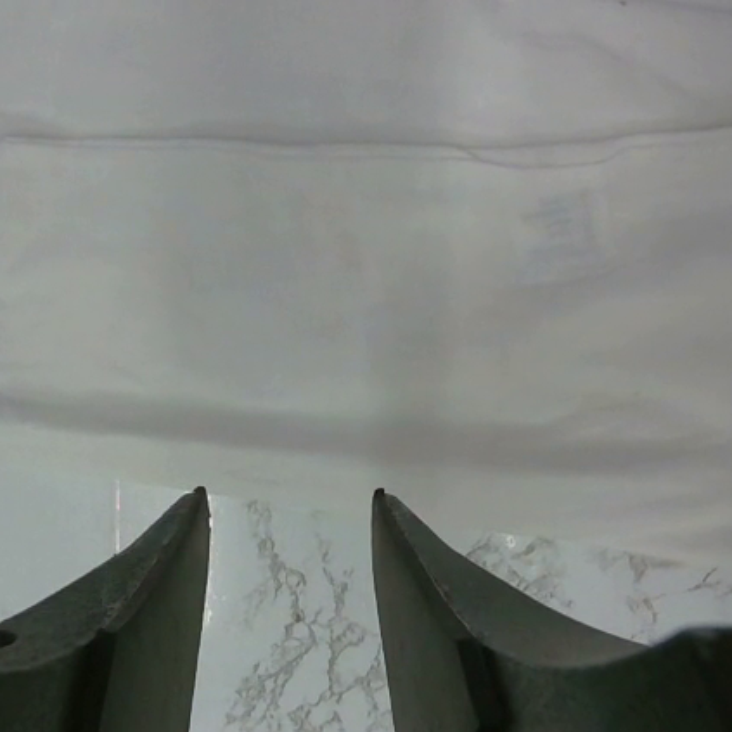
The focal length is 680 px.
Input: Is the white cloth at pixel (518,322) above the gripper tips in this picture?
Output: Yes.
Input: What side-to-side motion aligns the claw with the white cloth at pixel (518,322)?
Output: Close to 0.077 metres right.
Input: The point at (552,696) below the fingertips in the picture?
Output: Yes.
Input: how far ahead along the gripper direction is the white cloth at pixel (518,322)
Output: 0.090 metres along the approach axis.
